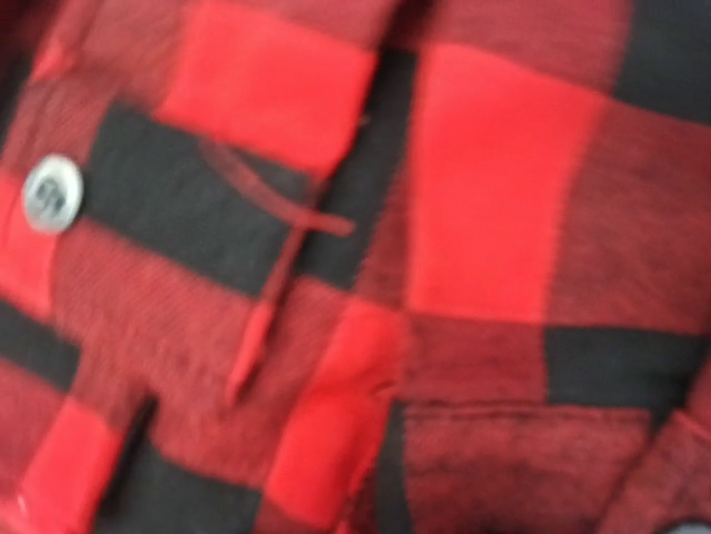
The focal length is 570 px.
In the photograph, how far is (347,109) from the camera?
9.1cm

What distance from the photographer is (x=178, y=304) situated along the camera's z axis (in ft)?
0.306

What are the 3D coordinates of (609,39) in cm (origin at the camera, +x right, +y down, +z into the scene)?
(4.3, -3.7, 8.4)

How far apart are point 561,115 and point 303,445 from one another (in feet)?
0.223

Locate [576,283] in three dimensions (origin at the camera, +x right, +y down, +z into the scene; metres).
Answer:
(0.035, 0.002, 0.085)

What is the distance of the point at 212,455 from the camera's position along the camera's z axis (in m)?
0.091

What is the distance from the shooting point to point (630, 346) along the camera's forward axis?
0.274 ft

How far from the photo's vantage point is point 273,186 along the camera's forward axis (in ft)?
0.305

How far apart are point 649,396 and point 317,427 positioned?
0.054m

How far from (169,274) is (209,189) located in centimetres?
1.6

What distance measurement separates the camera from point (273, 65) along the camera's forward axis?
3.60 inches

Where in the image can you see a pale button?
[51, 190]

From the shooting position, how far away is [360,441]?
0.297 ft

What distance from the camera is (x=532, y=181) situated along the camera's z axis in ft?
0.283
